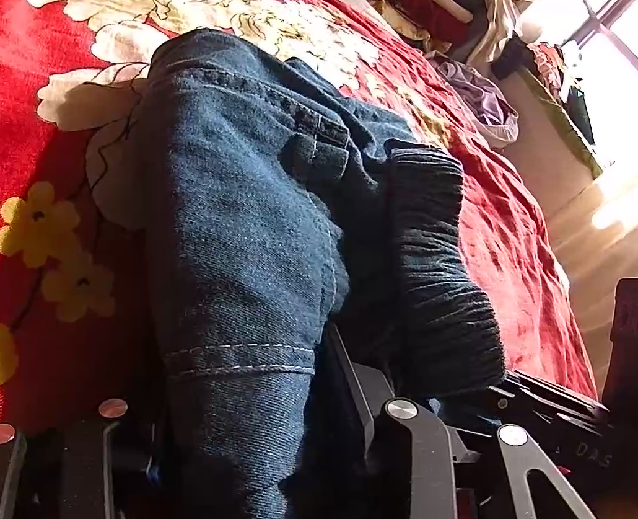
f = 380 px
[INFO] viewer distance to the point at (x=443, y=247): 14.4 centimeters
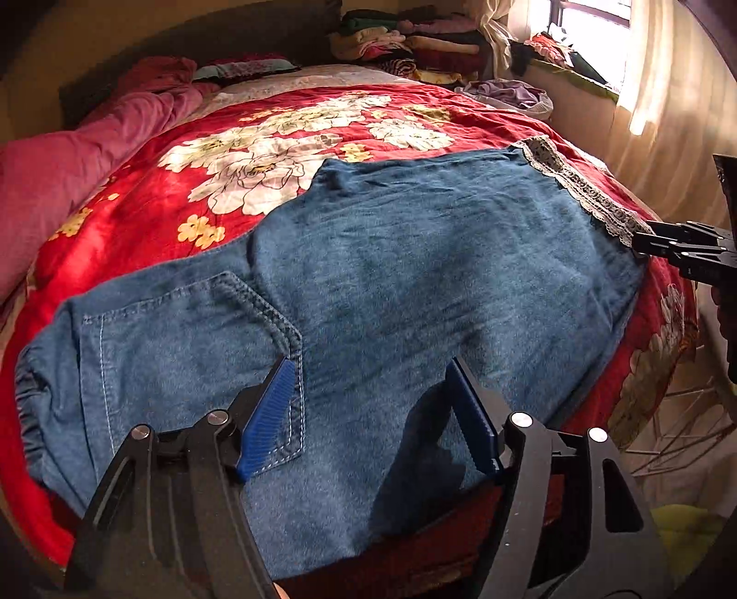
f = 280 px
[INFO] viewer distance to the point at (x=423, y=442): 10.8 centimeters
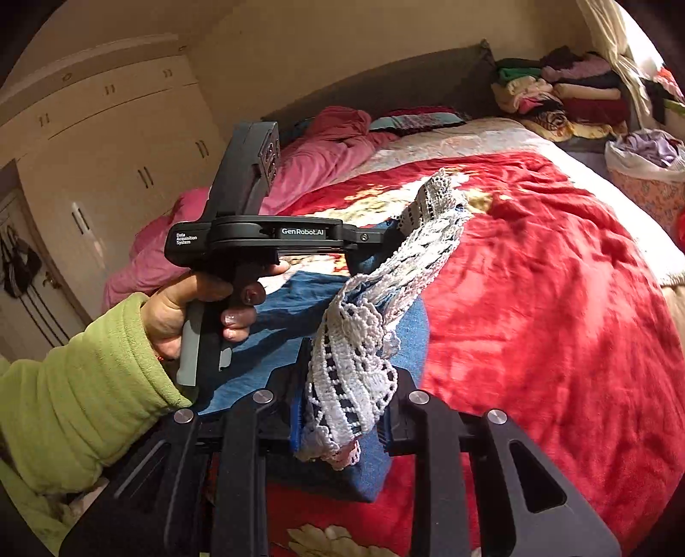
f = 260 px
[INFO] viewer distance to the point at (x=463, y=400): 15.5 centimeters
